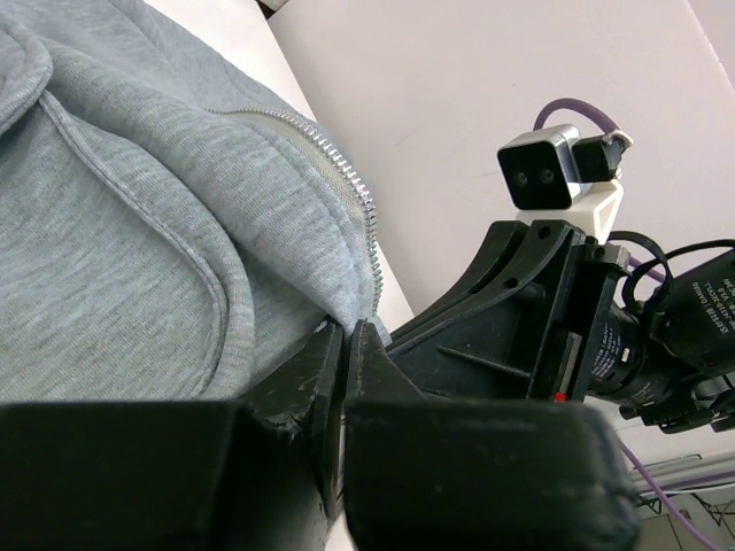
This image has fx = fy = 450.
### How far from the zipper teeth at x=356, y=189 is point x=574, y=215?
about 13.4 centimetres

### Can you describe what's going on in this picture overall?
A grey garment with a metal zipper lies on a white surface, with the dark fingers of a gripper in the foreground closed at its edge. To the right, another black robot gripper with a small silver camera mounted on it reaches in beside the fabric. Purple and black cables run along that arm, and the background is mostly plain white.

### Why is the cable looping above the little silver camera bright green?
It isn't green; it's purple.

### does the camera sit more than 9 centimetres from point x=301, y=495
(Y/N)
N

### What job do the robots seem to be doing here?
Handling a grey zippered garment, perhaps folding it.

